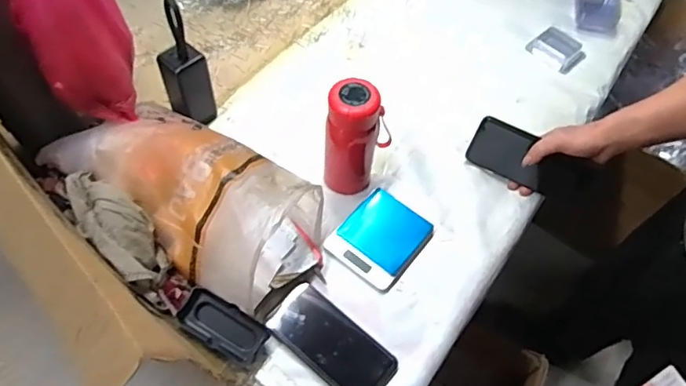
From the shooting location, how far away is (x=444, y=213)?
0.770 metres

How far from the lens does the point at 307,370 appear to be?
2.099 ft

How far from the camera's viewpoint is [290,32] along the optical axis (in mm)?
965

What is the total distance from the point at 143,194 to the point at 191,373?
9.00 inches

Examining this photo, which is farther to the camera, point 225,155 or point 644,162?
point 644,162

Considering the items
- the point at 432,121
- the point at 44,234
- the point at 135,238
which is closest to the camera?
the point at 44,234

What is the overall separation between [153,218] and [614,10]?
0.908m

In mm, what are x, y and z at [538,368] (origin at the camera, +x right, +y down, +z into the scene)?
(359, 322, 975)

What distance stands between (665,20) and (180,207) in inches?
61.49

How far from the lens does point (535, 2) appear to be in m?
1.037

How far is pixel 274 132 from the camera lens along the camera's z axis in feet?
2.819

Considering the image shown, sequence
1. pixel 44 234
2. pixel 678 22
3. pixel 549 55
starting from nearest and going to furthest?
pixel 44 234, pixel 549 55, pixel 678 22

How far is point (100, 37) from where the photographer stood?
633mm

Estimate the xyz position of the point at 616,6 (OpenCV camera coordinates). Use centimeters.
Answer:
(51.7, -35.3, 100.6)

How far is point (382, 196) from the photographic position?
78.4cm

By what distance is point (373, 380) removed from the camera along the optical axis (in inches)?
24.78

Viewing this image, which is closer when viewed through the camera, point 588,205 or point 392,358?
point 392,358

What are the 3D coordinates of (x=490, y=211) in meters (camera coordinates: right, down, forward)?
(0.214, 0.027, 0.770)

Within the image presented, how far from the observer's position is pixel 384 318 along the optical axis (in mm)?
680

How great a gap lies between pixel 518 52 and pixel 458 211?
1.269 ft

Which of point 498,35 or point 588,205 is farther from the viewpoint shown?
point 588,205

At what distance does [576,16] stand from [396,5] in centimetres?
34.3
